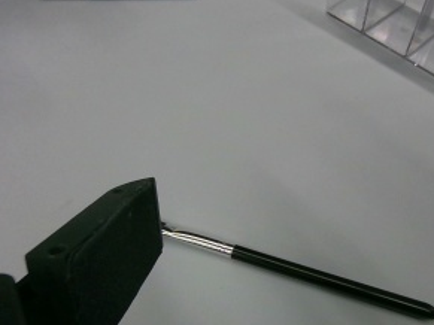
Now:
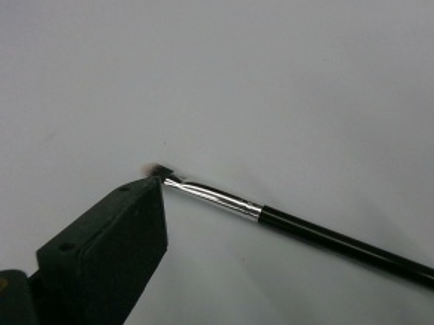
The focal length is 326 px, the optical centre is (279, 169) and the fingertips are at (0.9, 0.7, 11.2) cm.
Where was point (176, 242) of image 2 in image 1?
[164, 276]
